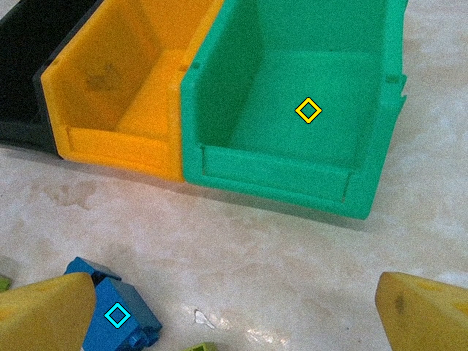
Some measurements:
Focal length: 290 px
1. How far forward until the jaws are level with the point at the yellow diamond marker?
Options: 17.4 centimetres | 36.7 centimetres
17.4 centimetres
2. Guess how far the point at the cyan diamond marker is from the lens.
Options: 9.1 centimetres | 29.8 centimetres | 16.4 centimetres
16.4 centimetres
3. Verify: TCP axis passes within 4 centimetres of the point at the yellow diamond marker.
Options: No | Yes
No
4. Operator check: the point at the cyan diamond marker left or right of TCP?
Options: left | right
left
